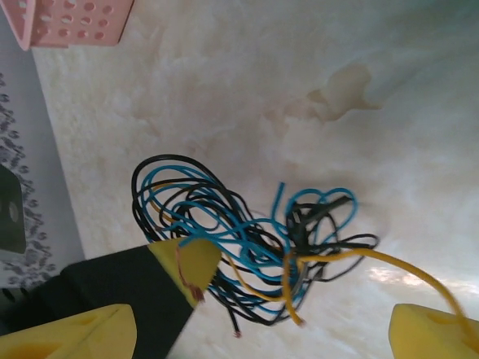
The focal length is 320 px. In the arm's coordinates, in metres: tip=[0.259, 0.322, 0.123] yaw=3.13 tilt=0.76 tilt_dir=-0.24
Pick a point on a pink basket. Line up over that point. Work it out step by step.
Pink basket: at (51, 24)
Spot straight below the gripper: (403, 219)
Offset right in the image ~ -0.265 m
Offset up in the image ~ 0.123 m
Image right, in the arm's axes = (cos(yaw), sin(yaw)) = (cos(3.13), sin(3.13)) = (-1.000, 0.012)
Image up, in the arm's axes = (-sin(yaw), cos(yaw)) = (-0.012, -1.000)
Move = offset right * image right + offset up * image up = -0.265 * (-1.000, 0.012) + 0.123 * (-0.012, -1.000) = (0.264, -0.126) m
New position = tip + move = (0.259, 0.322) + (0.264, -0.126) = (0.523, 0.196) m
Distance to move = sqrt(0.264**2 + (-0.126)**2) = 0.293 m
Lined up already (within 0.02 m)? 0.293 >= 0.02, so no
